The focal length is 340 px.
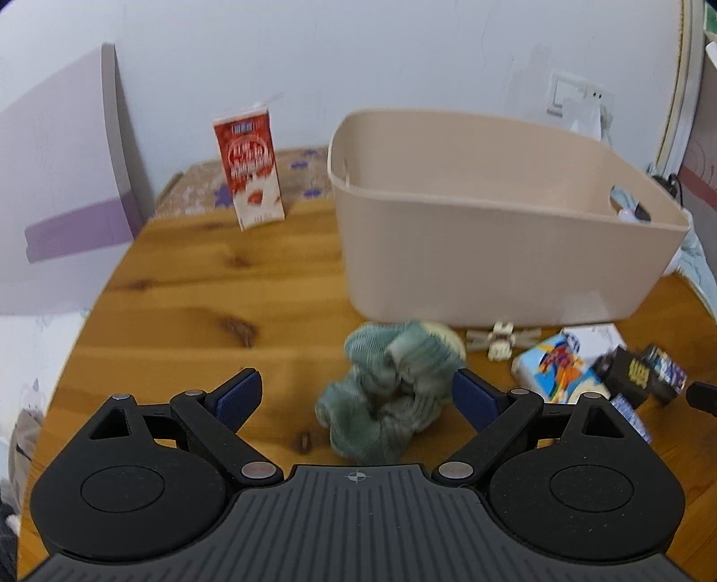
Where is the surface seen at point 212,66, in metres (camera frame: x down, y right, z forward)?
(-0.378, -0.242, 0.420)

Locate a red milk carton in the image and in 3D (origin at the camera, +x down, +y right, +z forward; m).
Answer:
(250,173), at (-0.127, -0.114, 0.322)

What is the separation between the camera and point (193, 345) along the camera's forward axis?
0.25 m

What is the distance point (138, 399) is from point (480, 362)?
26.3 centimetres

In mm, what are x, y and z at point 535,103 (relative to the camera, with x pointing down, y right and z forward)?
(-357, 331, 487)

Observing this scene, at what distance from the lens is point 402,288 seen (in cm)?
21.3

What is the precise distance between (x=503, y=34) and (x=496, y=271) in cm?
50.3

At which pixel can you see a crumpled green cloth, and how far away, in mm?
[388,394], 183 mm

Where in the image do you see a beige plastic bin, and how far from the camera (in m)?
[493, 251], 0.179 m

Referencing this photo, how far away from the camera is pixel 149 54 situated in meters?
0.38

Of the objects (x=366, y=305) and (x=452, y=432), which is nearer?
(x=452, y=432)

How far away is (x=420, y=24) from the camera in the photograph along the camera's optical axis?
0.40 meters

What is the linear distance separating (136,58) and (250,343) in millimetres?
556

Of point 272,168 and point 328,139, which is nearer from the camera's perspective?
point 272,168

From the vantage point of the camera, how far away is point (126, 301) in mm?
287

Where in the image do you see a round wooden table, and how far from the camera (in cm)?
[188, 278], 30.8 cm

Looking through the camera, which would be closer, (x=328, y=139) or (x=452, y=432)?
(x=452, y=432)

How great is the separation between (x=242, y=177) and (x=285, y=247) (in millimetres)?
89

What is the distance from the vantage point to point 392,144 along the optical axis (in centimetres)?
32.4

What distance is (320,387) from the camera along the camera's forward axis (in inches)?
8.70

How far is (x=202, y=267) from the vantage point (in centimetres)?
31.7
